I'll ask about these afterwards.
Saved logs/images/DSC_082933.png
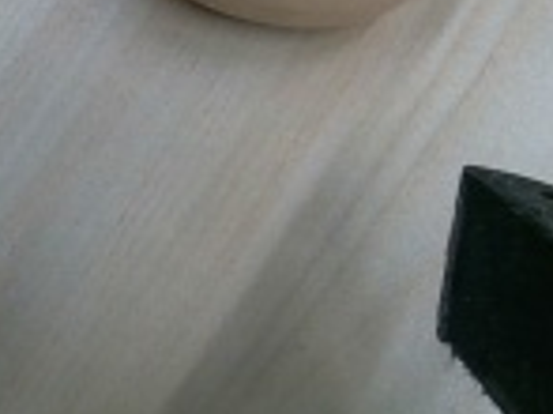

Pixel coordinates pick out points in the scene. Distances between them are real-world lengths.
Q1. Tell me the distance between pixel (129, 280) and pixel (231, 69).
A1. Estimated: 3.9 centimetres.

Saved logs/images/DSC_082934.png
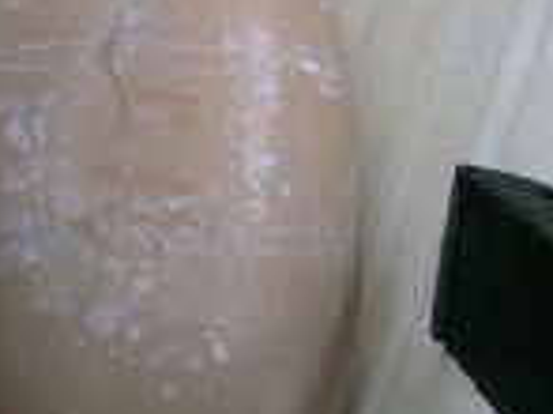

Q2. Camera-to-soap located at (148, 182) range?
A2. About 10.2 centimetres.

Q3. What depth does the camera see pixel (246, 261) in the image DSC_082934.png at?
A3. The camera is 10.3 centimetres from pixel (246, 261) in the image DSC_082934.png.

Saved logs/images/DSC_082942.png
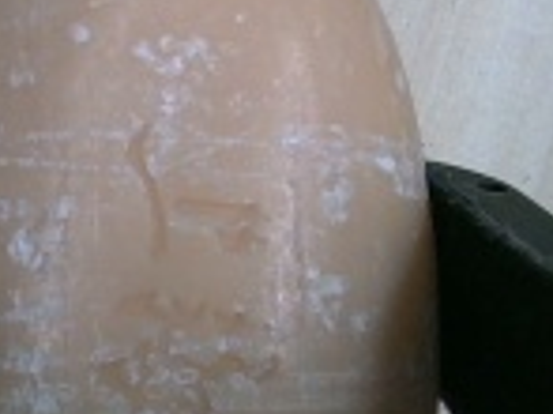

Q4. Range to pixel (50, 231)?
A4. 7.3 centimetres from the camera.

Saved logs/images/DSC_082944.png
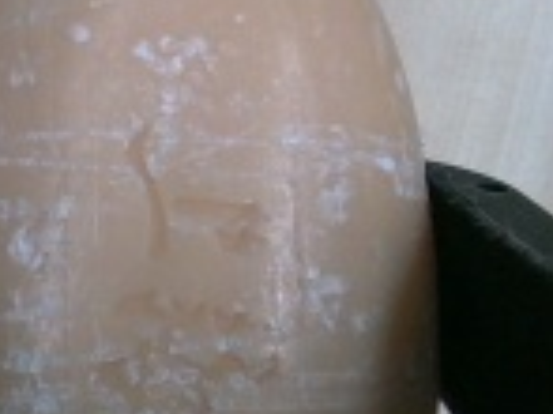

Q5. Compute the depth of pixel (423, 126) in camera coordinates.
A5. Roughly 18.8 centimetres from the viewpoint.

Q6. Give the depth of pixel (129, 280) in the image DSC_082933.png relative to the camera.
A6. Approximately 12.8 centimetres.

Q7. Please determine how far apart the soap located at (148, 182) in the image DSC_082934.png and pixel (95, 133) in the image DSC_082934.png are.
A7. ~0.9 centimetres

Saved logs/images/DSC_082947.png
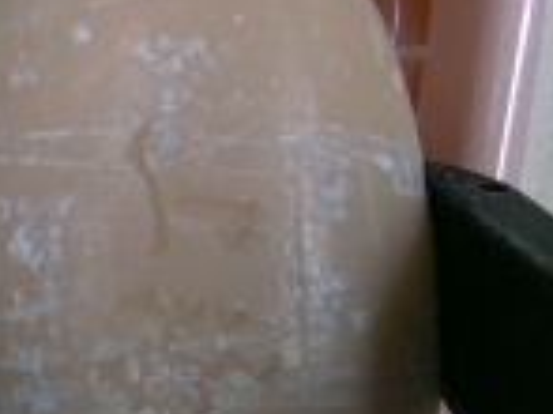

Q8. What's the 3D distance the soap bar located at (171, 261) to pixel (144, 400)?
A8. About 1.2 centimetres apart.

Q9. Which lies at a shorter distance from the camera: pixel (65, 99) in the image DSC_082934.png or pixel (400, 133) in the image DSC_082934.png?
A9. I'd say pixel (65, 99) in the image DSC_082934.png.

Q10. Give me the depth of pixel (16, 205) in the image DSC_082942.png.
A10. It's about 7.3 centimetres away.

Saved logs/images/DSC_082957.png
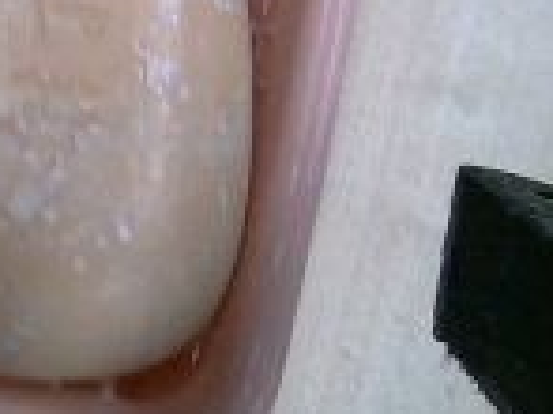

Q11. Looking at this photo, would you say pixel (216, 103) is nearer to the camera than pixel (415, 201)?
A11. yes

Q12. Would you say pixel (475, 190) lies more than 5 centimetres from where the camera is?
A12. yes

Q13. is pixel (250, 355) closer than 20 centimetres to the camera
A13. yes

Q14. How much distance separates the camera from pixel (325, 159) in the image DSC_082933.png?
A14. It's 13.7 centimetres away.

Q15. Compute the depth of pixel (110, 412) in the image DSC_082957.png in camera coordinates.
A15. 12.5 centimetres, roughly.

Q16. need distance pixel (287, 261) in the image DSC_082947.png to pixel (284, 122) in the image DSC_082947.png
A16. Around 1.3 centimetres.

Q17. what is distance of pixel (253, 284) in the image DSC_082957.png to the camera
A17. It's roughly 12.9 centimetres from the lens.

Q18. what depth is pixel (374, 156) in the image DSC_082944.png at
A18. Close to 8.4 centimetres.

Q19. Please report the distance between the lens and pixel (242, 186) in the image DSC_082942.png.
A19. It's 7.6 centimetres away.

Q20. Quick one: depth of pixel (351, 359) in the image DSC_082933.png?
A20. Pixel (351, 359) in the image DSC_082933.png sits about 13.2 centimetres away.

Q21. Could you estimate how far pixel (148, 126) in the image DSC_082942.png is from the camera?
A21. Close to 7.5 centimetres.

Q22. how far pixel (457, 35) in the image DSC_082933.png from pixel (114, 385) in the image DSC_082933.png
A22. I'd say 8.1 centimetres.

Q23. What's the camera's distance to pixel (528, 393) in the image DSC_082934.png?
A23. It's roughly 9.1 centimetres from the lens.

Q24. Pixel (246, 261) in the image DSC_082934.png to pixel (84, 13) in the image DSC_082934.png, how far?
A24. roughly 3.9 centimetres

